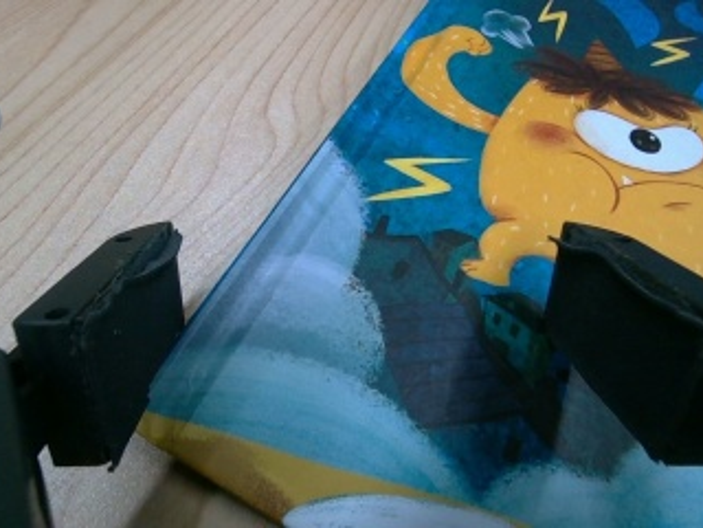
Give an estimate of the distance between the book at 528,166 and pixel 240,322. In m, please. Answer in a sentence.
The 3D distance between the book at 528,166 and pixel 240,322 comes to 0.078 m.
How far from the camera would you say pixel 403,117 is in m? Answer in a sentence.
Measured from the camera, pixel 403,117 is 0.122 m away.
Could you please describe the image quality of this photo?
The photo is slightly soft and grainy, but the main shapes are clear.
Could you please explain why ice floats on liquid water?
Ice floats because water expands as it freezes, making ice less dense than liquid water.
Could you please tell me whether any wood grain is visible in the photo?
Yes, it is.
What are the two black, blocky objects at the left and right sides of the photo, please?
The gripper's fingers
